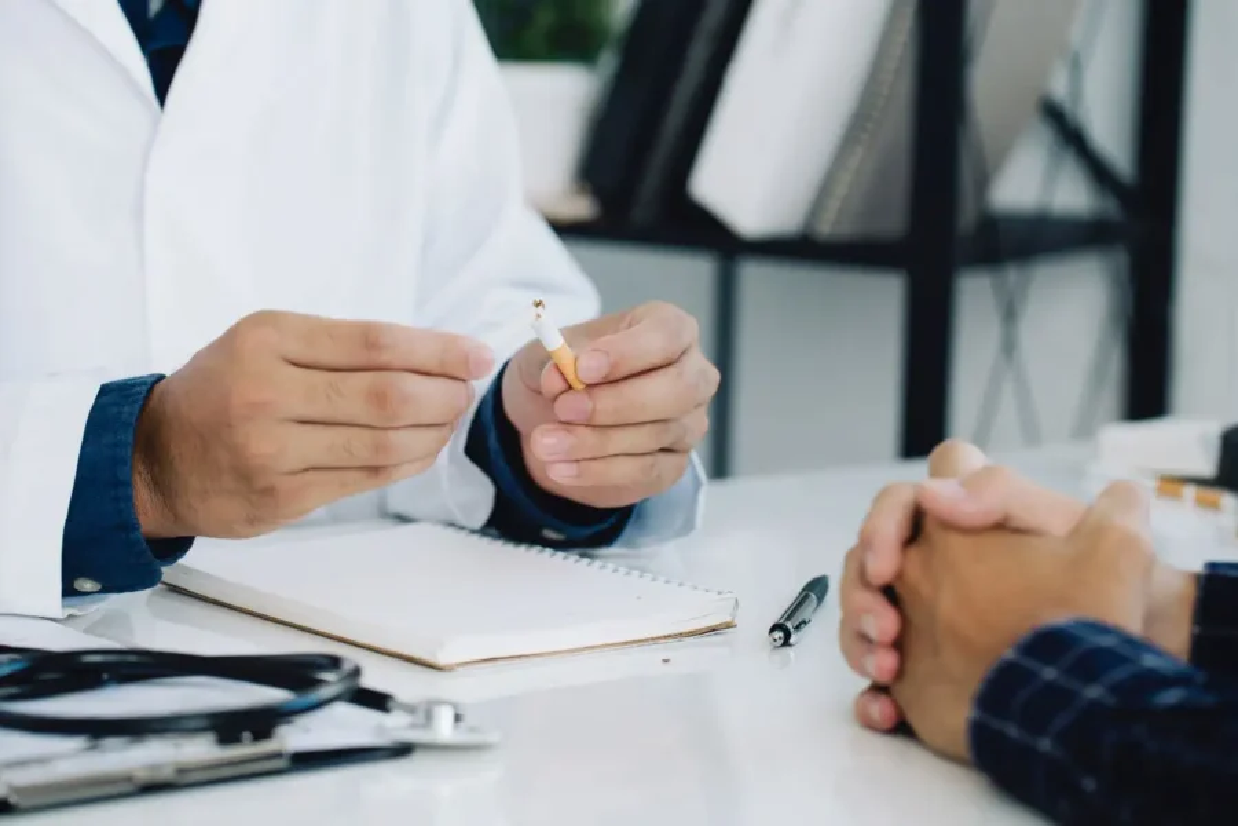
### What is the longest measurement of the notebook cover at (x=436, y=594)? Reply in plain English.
From one end to the other, the notebook cover at (x=436, y=594) is roughly 0.227 metres.

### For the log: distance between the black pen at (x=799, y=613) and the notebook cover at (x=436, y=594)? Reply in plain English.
The 3D distance between the black pen at (x=799, y=613) and the notebook cover at (x=436, y=594) comes to 0.144 metres.

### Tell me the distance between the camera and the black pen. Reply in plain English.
The distance from the camera to the black pen is 0.878 metres.

